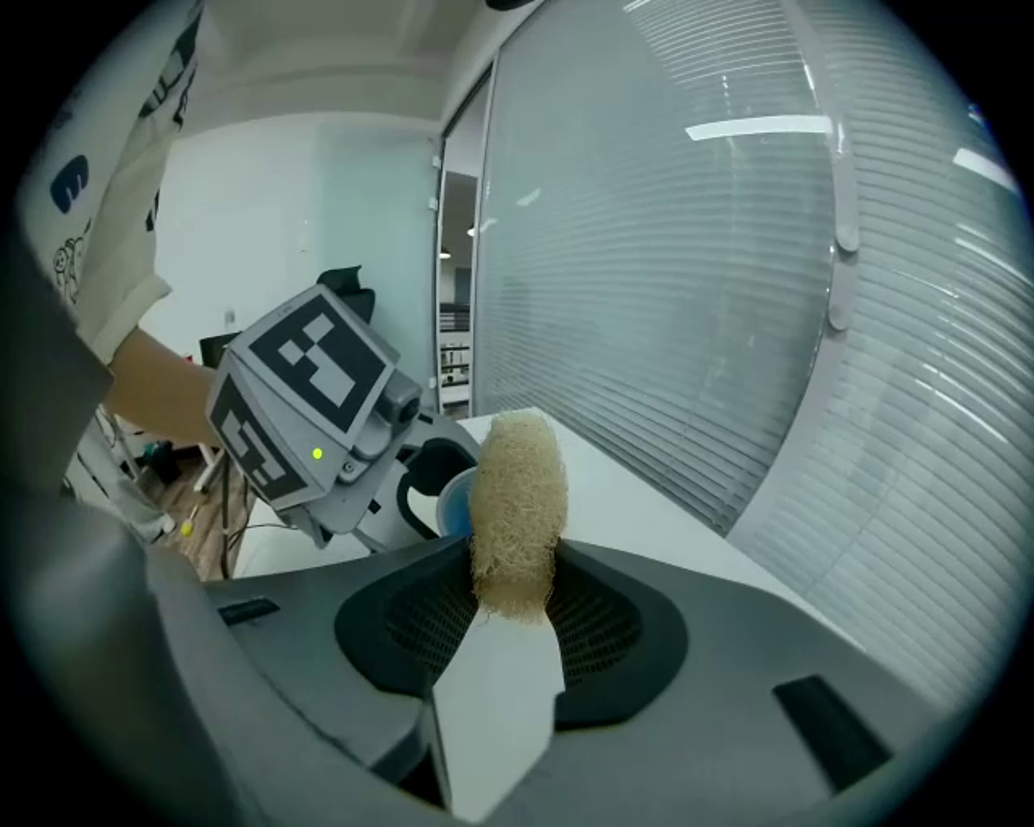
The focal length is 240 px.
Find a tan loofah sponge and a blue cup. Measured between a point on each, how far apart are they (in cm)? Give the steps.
Tan loofah sponge: pixel (519, 507), depth ≈ 9.2 cm
Blue cup: pixel (456, 501), depth ≈ 15.9 cm
Gap in the image plane ≈ 4.9 cm
Depth gap = 15.9 − 9.2 = 6.7 cm
Distance = √(gap in the image plane² + depth gap²) = √(4.9² + 6.7²) = 8.3 cm
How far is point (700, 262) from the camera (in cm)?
27.8
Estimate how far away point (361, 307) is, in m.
1.08
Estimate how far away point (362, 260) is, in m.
1.25
